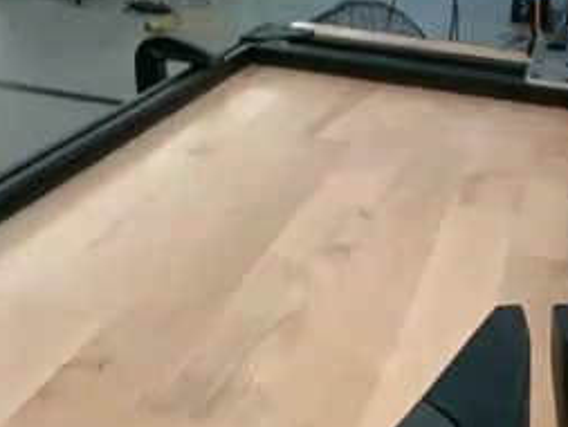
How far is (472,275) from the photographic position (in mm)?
421

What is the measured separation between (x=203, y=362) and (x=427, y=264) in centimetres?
14.5

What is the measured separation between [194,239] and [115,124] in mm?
160

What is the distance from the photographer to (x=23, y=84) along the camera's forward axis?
3.03 metres

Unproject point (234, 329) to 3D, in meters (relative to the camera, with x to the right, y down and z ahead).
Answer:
(-0.023, 0.059, 0.387)

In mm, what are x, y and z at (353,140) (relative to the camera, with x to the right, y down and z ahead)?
(58, -59, 597)

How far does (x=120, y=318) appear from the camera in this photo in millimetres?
400

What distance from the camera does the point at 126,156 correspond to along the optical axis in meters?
0.57

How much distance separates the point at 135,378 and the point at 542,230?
264 millimetres

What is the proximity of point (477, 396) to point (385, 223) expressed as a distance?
40.8 cm

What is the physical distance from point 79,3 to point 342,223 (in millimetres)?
3929

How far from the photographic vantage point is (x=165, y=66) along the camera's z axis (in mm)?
713

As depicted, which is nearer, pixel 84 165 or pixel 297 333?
pixel 297 333

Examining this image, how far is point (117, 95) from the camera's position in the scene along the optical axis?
9.658 ft

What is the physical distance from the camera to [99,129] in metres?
0.58

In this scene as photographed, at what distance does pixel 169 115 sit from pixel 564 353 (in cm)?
57.4

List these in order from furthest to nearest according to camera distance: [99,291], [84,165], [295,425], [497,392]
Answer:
[84,165] > [99,291] > [295,425] > [497,392]

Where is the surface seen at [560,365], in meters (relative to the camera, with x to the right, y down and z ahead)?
(0.036, 0.020, 0.090)

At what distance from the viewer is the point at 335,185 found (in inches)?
20.65

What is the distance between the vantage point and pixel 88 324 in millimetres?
398

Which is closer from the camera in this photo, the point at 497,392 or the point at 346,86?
the point at 497,392

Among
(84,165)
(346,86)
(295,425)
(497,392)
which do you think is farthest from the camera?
(346,86)

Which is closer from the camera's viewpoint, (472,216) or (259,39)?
(472,216)
